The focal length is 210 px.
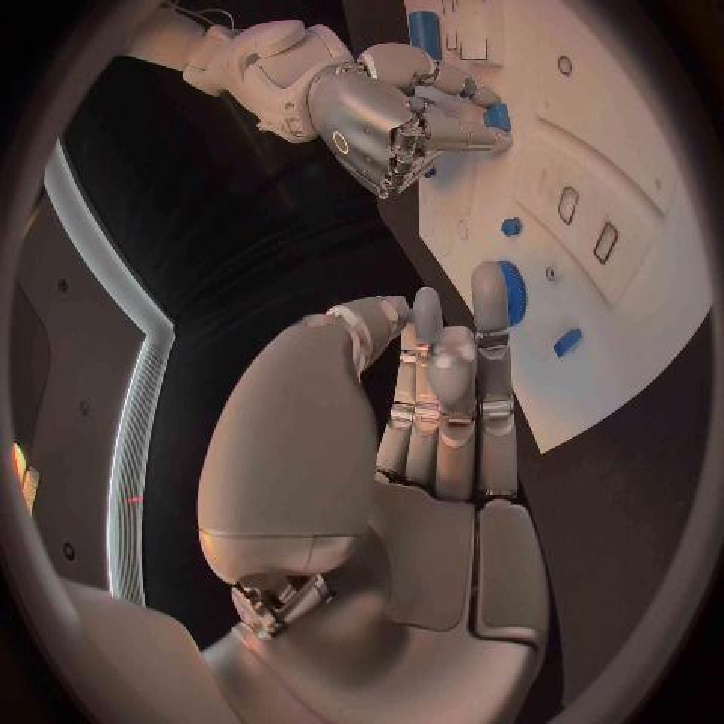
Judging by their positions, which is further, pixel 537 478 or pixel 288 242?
pixel 288 242

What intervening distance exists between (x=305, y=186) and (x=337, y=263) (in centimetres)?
38.6

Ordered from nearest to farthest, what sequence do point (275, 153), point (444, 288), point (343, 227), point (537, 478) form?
point (537, 478) → point (444, 288) → point (275, 153) → point (343, 227)

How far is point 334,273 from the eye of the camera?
106.3 cm

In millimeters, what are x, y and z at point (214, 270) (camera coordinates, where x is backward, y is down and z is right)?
(-1119, -499, -1015)

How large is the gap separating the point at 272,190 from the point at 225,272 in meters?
0.565

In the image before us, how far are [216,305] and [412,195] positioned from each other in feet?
4.873

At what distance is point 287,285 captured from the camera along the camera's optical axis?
1115 millimetres

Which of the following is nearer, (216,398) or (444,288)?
(444,288)

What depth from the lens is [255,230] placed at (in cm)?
101.4

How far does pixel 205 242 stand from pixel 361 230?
3.238ft

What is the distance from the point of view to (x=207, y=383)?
95.3 cm

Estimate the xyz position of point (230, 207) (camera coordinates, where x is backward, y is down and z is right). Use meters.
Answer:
(-0.883, -0.703, -0.760)

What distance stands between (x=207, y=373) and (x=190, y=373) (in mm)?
205

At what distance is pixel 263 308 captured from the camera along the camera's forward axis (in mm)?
1088

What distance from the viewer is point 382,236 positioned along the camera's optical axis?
112.1cm

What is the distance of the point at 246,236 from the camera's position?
1.027 metres

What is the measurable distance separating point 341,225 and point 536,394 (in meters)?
1.157

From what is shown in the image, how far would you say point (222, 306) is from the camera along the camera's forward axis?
1.225 metres

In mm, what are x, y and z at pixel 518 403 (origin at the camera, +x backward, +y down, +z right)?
(-215, 42, 196)

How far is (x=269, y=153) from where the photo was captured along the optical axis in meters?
0.750

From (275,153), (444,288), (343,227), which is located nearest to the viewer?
(444,288)
